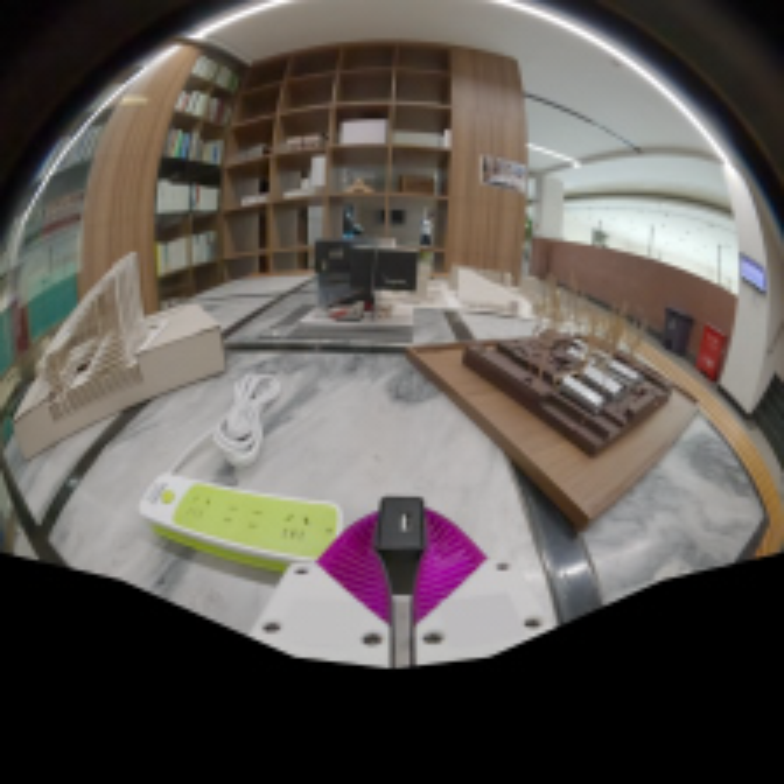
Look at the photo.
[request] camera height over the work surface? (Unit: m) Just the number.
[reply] 0.224
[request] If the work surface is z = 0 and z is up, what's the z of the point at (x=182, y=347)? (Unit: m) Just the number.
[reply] 0.070
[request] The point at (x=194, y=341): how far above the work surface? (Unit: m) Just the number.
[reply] 0.073
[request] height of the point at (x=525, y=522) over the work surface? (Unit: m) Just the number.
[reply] 0.000
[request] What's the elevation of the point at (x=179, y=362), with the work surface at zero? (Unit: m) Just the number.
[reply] 0.045
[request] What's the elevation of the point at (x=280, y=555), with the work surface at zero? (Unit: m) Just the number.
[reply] 0.027
